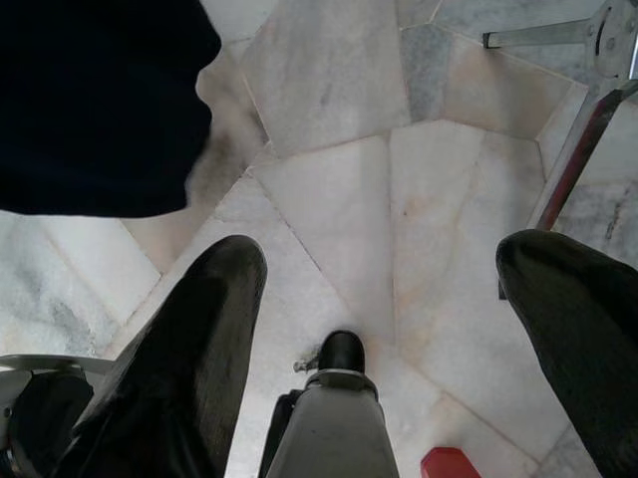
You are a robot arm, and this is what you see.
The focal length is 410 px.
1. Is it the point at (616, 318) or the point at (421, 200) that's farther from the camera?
The point at (421, 200)
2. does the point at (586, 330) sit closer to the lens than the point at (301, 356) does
Yes
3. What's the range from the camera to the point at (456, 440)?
62.3 cm
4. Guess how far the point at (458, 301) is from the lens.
63.6 cm
